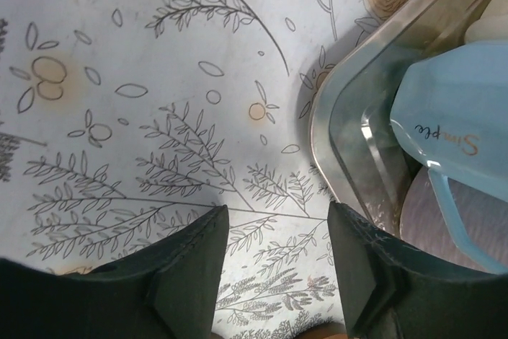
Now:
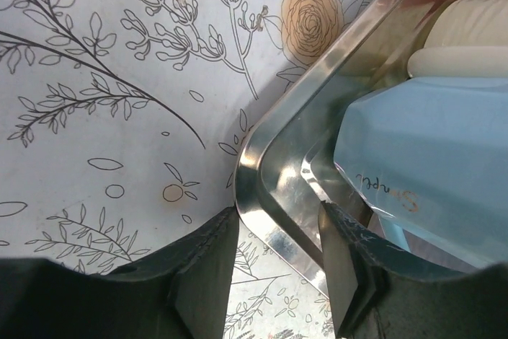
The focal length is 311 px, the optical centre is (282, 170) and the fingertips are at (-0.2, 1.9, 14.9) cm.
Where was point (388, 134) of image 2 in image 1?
[456, 85]
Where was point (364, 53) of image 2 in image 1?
[422, 25]
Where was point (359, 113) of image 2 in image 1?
[422, 70]
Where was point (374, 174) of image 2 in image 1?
[436, 123]
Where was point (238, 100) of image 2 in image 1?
[321, 37]
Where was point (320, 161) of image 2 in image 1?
[376, 119]
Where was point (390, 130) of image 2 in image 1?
[459, 81]
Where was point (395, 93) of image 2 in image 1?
[462, 51]
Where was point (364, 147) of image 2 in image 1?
[428, 99]
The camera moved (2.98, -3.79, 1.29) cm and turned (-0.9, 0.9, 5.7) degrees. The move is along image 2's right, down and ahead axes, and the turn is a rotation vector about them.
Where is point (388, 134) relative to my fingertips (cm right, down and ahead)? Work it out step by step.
Same point in image 1: (456, 85)
Lens distortion: small
With the camera's turn undone = (456, 85) rotated by (0.9, -0.9, -5.7) degrees = (441, 64)
Parallax in y = 64 − 134 = -70 px
Pixels from centre = 64 − 170 = -106 px
Depth = (focal length × move down − pixels from centre × move ahead) ÷ parallax = (311 × (-3.79) − (-106) × 1.29) ÷ (-70) = (-1178.69 − (-136.74)) ÷ (-70) = -1041.95 ÷ (-70) = 14.9 cm
Right of the camera = (x − centre x) × depth ÷ focal length = (388 − 282) × 14.9 ÷ 311 = 5.1 cm
Down from the camera = (y − centre y) × depth ÷ focal length = (134 − 170) × 14.9 ÷ 311 = -1.7 cm
Offset = (right, down, depth) − fingertips = (5.1, -1.7, 14.9) − (-0.2, 1.9, 14.9) = (5.3, -3.6, 0.0) cm
Between the fingers? no
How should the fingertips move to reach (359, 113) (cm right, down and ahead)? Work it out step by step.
Same point in image 1: (422, 70)
Lens distortion: small
With the camera's turn undone = (422, 70) rotated by (0.9, -0.9, -5.7) degrees = (406, 52)
Parallax in y = 52 − 113 = -61 px
Pixels from centre = 52 − 170 = -118 px
Depth = (focal length × move down − pixels from centre × move ahead) ÷ parallax = (311 × (-3.79) − (-118) × 1.29) ÷ (-61) = (-1178.69 − (-152.22)) ÷ (-61) = -1026.47 ÷ (-61) = 16.8 cm
Right of the camera = (x − centre x) × depth ÷ focal length = (359 − 282) × 16.8 ÷ 311 = 4.2 cm
Down from the camera = (y − centre y) × depth ÷ focal length = (113 − 170) × 16.8 ÷ 311 = -3.1 cm
Offset = (right, down, depth) − fingertips = (4.2, -3.1, 16.8) − (-0.2, 1.9, 14.9) = (4.4, -5.0, 1.9) cm
Between the fingers? no
